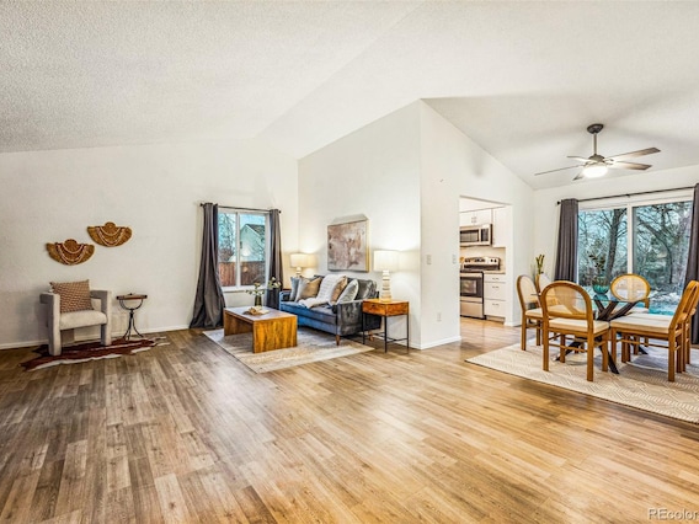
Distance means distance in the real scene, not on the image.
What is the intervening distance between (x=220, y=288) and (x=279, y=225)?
5.65 feet

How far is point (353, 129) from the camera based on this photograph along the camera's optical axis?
589 centimetres

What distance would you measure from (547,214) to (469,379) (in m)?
4.67

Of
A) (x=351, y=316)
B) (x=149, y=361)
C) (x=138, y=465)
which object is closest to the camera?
(x=138, y=465)

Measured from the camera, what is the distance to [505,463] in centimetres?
215

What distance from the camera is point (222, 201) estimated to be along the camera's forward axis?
6.55 metres

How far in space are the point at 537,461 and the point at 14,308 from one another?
252 inches

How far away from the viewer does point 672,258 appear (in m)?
5.72

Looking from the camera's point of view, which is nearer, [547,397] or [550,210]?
[547,397]

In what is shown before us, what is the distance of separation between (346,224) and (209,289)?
2.64 meters

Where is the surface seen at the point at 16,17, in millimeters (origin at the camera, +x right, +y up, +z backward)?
(-2159, 1582, -2242)

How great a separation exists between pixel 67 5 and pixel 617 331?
5.39m

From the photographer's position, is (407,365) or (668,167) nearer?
(407,365)

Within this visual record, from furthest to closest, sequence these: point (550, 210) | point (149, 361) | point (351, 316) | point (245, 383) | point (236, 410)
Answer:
point (550, 210)
point (351, 316)
point (149, 361)
point (245, 383)
point (236, 410)

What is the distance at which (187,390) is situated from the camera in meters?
3.27

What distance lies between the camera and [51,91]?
3261 mm

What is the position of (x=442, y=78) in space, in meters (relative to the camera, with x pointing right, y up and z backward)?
(1.04, 2.08, -4.14)

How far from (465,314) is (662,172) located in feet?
12.4

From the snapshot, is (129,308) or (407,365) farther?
(129,308)

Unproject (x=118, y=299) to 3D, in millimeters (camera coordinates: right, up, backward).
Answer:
(-3586, -583, -5441)

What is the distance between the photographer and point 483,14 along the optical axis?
10.2 ft

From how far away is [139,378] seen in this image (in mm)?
3590

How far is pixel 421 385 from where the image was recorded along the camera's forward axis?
3443mm
